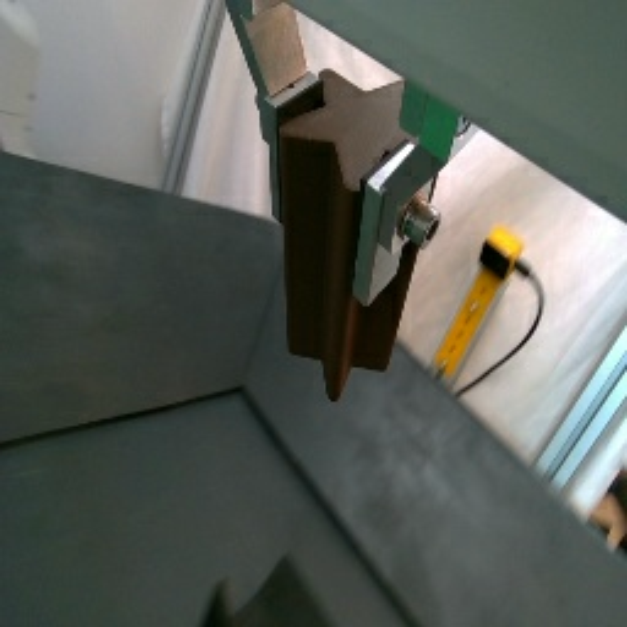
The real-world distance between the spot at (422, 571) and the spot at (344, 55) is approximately 0.667 m.
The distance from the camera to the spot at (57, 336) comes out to 0.384 m.
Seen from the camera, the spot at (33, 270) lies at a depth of 0.373 m.
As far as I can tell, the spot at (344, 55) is 0.730 m from the camera.
